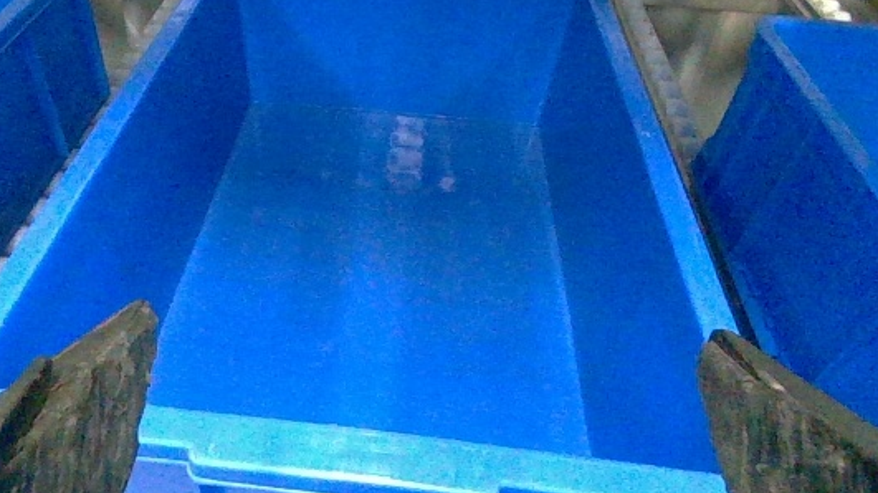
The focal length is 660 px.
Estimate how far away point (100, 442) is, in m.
0.084
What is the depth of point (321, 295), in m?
0.530
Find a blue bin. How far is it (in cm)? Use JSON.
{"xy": [386, 187], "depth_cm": 63.6}
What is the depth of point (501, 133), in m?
0.709
